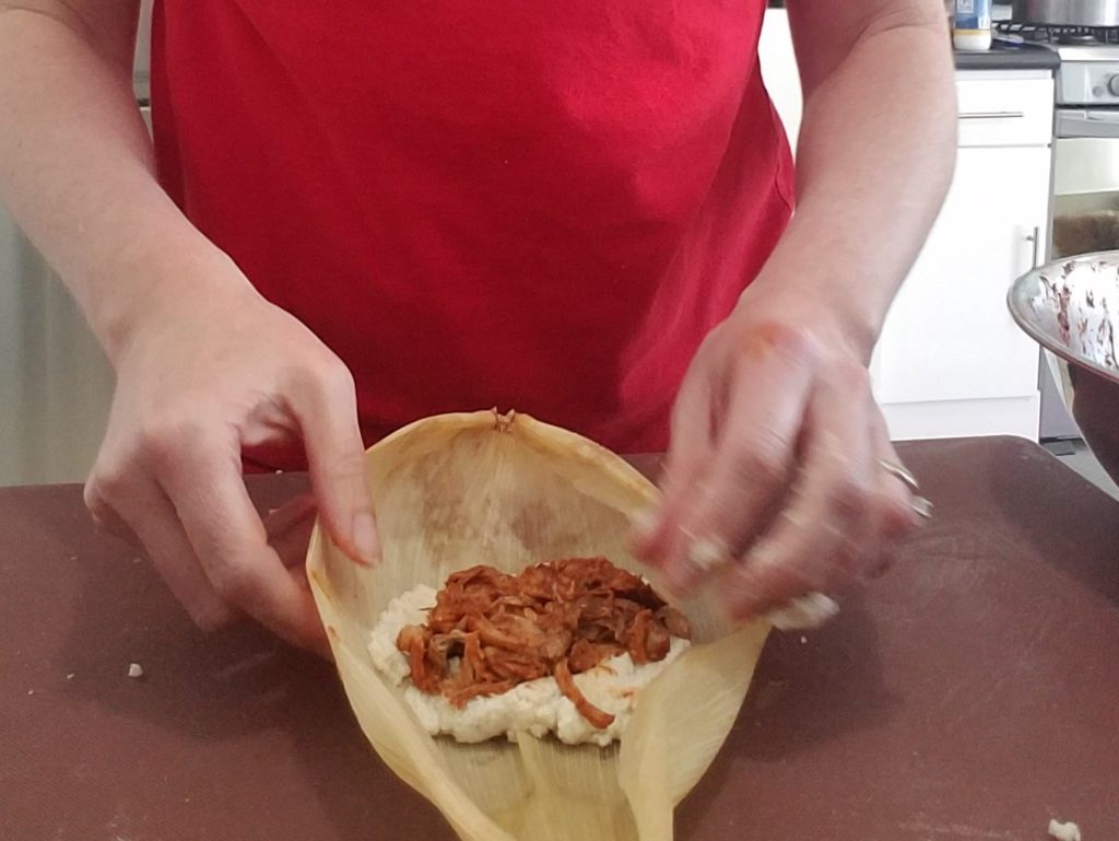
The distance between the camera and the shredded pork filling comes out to 529 millimetres.
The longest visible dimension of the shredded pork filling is 84 millimetres.
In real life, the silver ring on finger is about 21 millimetres long.
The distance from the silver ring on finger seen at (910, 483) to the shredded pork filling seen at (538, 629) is 115 millimetres.
